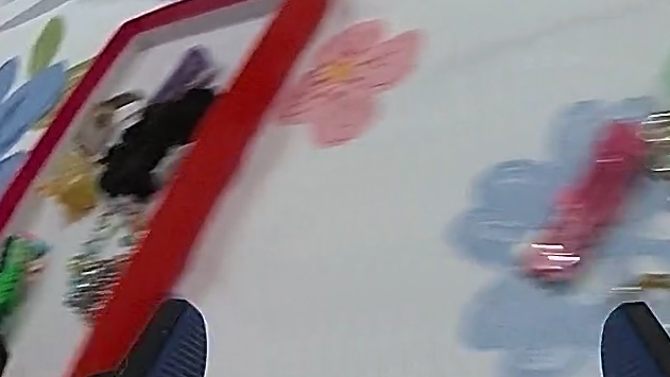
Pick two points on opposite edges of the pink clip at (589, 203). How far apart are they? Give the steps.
True size ≈ 5.8 cm
Edges: (539, 277), (638, 131)
Apparent size = √((638 - 539)² + (277 - 131)²) = 176 px
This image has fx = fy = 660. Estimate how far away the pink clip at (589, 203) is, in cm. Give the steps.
Depth = focal length × true size / apparent size = 660 × 5.8 / 176 = 21.8 cm
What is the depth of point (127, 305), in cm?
25.8
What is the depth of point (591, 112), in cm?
23.3
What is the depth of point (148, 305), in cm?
26.6
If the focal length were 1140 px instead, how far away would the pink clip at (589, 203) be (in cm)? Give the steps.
Depth = focal length × true size / apparent size = 1140 × 5.8 / 176 = 37.6 cm
